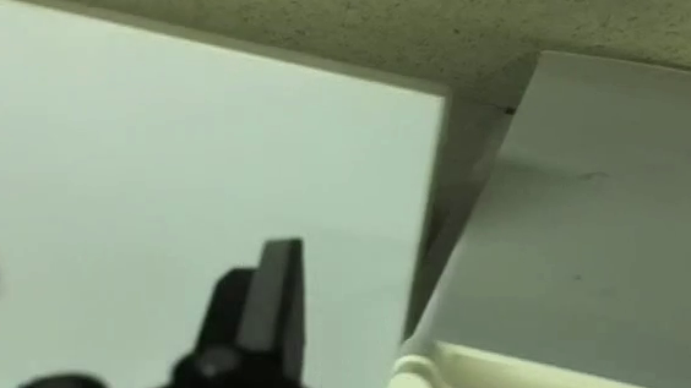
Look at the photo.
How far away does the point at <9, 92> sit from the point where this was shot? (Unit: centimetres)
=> 71 centimeters
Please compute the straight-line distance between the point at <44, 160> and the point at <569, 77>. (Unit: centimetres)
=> 68 centimeters
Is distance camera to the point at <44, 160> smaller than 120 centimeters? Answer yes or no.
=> yes
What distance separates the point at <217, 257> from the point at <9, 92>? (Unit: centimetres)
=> 21 centimeters
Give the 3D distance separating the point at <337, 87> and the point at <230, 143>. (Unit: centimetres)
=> 10 centimeters
